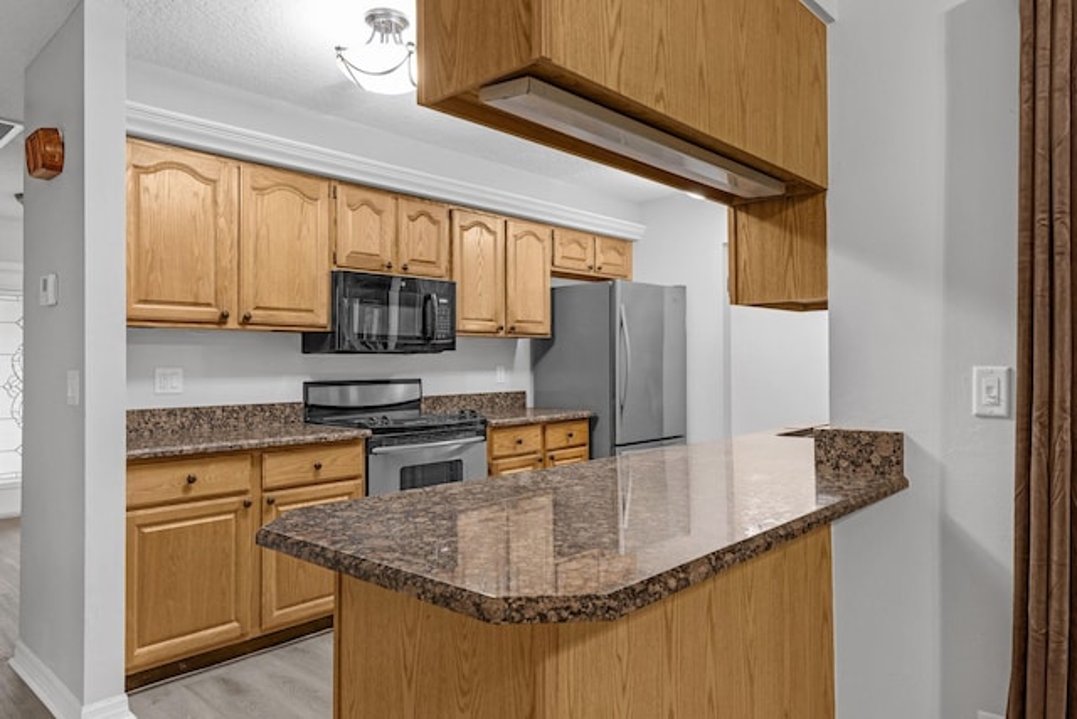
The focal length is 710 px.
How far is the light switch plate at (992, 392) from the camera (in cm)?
165.4
